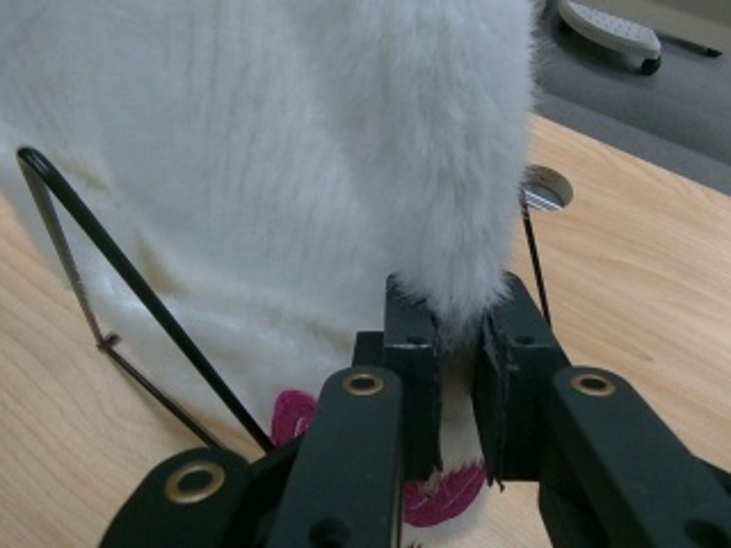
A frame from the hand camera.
**Tell me whether the point at [286, 222] is closer to the camera than the point at [476, 119].**
No.

**Please compare the point at [323, 288] and the point at [515, 318] and say which is nearer to the camera.**
Looks like the point at [515, 318].

**Need depth of the point at [407, 170] from the camera. Round it.**
The camera is 9 centimetres from the point at [407, 170].

**How far is the point at [476, 119] away from the point at [323, 288]? Round it.**
6 centimetres

**Report the depth value at the point at [505, 473]. Round it.**
It's roughly 8 centimetres from the lens.

